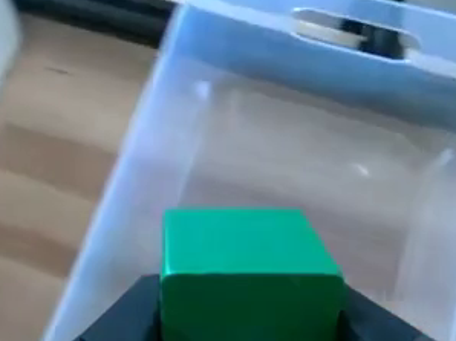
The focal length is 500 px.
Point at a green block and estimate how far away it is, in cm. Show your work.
Pixel: (250, 272)
Edges: (161, 312), (338, 312)
Size in pixels = 338 - 161 = 177 px
Actual size ~ 3.0 cm
Depth = focal length * actual size / size in pixels = 500 * 3.0 / 177 = 8.5 cm
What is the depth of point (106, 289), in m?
0.255
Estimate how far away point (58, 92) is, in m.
0.287
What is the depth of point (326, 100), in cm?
27.6
